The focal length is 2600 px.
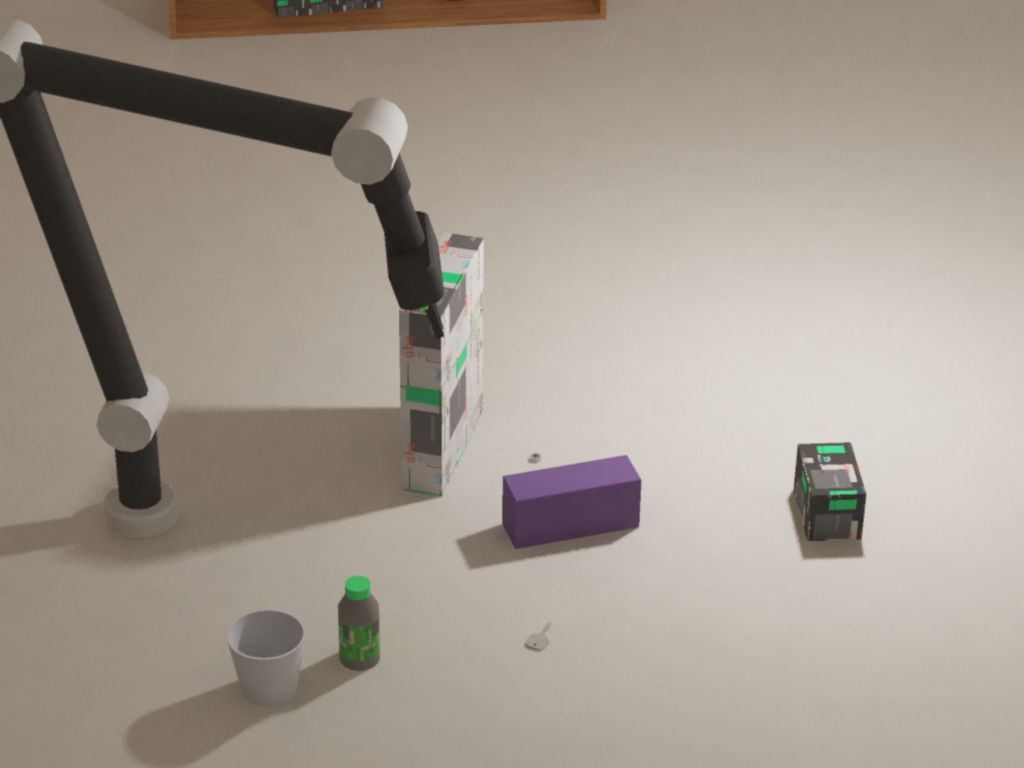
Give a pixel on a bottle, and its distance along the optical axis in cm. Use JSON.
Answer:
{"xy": [358, 625], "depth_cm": 304.2}

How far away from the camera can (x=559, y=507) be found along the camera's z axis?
3.263m

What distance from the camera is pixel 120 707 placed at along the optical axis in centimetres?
302.2

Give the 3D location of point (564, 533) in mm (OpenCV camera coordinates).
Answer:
(66, 189, 3288)

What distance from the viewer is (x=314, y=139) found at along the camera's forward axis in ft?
9.529

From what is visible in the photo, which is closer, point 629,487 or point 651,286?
point 629,487

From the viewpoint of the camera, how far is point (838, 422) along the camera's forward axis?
3.520 metres

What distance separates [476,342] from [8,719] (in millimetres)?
812

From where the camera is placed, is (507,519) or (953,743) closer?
(953,743)

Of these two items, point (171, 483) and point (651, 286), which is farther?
point (651, 286)

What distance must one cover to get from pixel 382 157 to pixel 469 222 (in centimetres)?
107.0

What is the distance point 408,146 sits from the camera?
13.606ft

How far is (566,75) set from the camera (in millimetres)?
4357

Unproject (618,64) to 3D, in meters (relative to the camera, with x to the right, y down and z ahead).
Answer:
(0.180, -0.539, 4.393)

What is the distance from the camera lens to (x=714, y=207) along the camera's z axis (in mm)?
3997

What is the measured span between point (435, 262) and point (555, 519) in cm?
44.8

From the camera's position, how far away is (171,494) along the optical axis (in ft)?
10.856

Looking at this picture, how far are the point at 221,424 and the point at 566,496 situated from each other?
526 mm

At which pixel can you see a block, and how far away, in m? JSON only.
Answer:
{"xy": [571, 501], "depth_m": 3.263}
